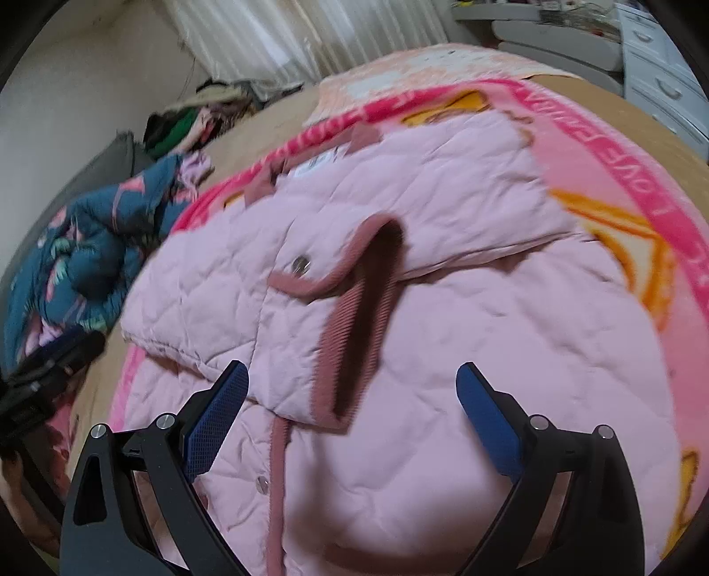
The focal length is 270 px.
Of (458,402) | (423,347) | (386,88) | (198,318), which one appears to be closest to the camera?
(458,402)

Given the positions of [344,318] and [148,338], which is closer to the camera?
[344,318]

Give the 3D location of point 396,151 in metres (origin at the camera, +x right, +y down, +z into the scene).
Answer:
(0.046, -0.145, 0.253)

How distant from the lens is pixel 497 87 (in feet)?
1.11

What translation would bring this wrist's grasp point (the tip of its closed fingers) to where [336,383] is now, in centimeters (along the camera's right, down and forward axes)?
(-1.1, 2.1, 3.4)

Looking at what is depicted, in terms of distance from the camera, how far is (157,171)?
26.52 inches

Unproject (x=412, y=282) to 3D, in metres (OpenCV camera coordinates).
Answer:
(0.044, -0.007, 0.196)

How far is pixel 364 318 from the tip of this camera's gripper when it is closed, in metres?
0.05

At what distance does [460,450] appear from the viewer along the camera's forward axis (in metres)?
0.12

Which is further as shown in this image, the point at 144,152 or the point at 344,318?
the point at 144,152

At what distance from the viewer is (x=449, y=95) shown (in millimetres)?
379

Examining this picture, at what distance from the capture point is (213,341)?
0.20 metres

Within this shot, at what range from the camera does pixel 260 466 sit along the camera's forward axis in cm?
15.4

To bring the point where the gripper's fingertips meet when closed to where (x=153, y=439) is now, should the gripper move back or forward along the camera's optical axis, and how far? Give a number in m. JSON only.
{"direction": "back", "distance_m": 0.073}

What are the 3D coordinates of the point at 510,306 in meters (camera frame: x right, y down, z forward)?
(0.100, 0.010, 0.151)

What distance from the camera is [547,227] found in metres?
0.15

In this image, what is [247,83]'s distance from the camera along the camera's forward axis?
1.77 meters

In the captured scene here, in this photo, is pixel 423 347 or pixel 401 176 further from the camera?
pixel 401 176

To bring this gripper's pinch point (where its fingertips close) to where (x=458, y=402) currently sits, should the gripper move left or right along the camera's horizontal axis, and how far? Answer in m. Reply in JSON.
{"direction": "right", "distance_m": 0.058}

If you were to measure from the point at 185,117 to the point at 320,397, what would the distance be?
2225mm

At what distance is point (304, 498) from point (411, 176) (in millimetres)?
263

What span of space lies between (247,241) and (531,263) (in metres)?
0.23

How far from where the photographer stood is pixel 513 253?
0.17 metres

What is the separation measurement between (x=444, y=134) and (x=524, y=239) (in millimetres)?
153

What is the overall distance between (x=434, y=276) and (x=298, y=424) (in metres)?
0.14

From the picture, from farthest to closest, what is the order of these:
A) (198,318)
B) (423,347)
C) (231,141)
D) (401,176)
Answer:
(231,141), (401,176), (198,318), (423,347)

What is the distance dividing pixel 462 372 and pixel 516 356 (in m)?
0.05
